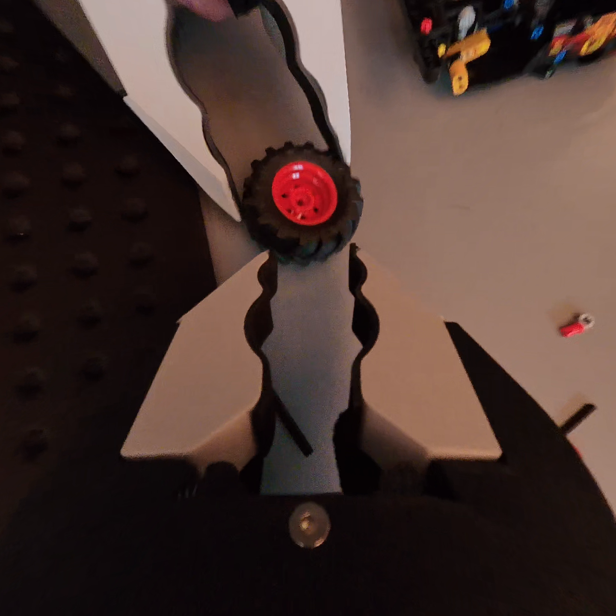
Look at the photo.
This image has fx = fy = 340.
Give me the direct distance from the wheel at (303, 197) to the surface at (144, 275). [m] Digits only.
0.078
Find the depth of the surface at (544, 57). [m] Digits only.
0.177
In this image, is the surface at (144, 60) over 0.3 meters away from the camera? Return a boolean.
false
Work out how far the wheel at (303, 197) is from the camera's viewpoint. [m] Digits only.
0.158
